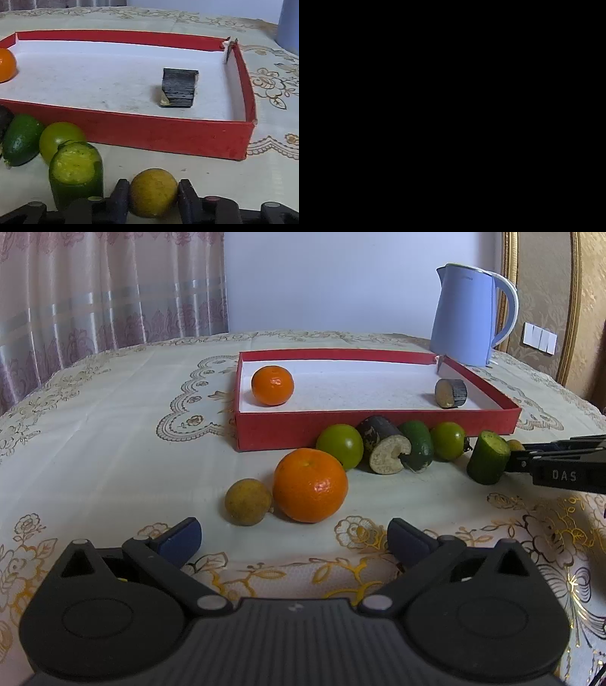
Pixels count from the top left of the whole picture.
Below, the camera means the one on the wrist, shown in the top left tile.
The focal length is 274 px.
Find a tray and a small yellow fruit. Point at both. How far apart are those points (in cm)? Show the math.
Tray: pixel (97, 130), depth ≈ 19.9 cm
Small yellow fruit: pixel (153, 193), depth ≈ 12.9 cm
Offset across the image ≈ 5.0 cm
Depth offset = 19.9 - 12.9 = 7.0 cm
Straight-line distance = sqrt(offset across the image^2 + depth offset^2) = sqrt(5.0^2 + 7.0^2) = 8.6 cm
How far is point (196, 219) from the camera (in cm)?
9.4
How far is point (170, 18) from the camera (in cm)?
55.7
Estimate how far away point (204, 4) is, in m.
1.11
